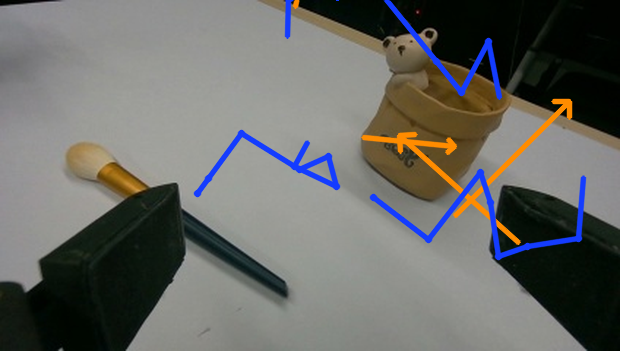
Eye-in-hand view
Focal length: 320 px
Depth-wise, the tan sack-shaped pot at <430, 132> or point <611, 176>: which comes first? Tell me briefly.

The tan sack-shaped pot at <430, 132> is the nearer one.

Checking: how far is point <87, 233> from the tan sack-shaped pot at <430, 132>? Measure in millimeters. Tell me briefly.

Close to 188 mm.

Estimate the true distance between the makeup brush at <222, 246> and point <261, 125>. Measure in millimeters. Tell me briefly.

About 137 mm.

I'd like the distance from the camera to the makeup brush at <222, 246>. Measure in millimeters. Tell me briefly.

Close to 178 mm.

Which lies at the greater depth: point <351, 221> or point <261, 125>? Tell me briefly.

The farther one is point <261, 125>.

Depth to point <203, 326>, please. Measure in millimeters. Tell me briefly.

About 155 mm from the camera.

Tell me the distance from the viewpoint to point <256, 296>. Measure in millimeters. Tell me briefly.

170 mm or so.

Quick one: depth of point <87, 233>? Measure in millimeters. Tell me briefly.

That's 61 mm.

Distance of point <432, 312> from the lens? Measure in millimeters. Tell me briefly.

It's about 174 mm away.

